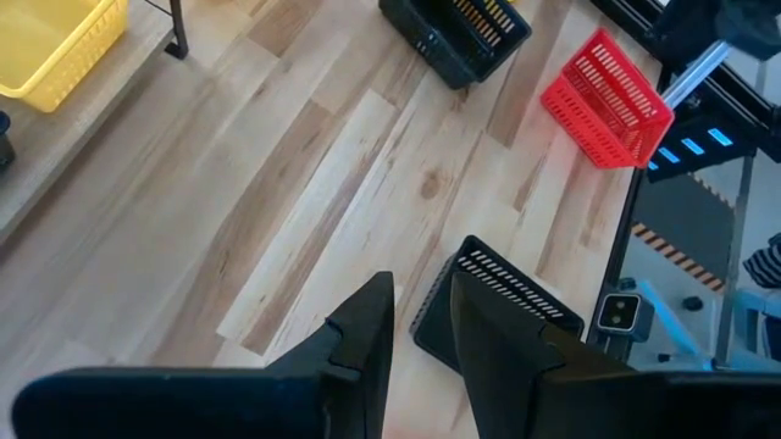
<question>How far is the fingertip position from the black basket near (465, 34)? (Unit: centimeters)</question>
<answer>43.8cm</answer>
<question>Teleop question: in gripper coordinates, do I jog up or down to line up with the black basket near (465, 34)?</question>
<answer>up</answer>
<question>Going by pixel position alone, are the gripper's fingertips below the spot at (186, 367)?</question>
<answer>no</answer>
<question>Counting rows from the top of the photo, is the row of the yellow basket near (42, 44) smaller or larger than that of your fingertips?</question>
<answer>smaller</answer>
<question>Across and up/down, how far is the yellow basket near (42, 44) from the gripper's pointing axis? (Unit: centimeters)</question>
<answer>27.3cm to the left, 8.1cm up</answer>
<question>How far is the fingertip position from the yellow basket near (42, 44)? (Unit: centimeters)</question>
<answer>36.1cm</answer>
